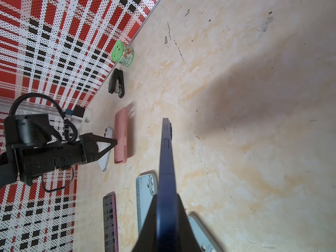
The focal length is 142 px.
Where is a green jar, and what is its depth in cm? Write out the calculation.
Location: (122, 53)
Opposite edges: (112, 49), (133, 57)
Apparent span = sqrt((133 - 112)**2 + (57 - 49)**2) = 22 px
Real span ~ 7.9 cm
Distance from the camera = focal length * real span / apparent span = 142 * 7.9 / 22 = 51.0 cm
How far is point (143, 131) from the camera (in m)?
0.385
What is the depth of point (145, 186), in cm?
33.8
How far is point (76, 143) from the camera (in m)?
0.350
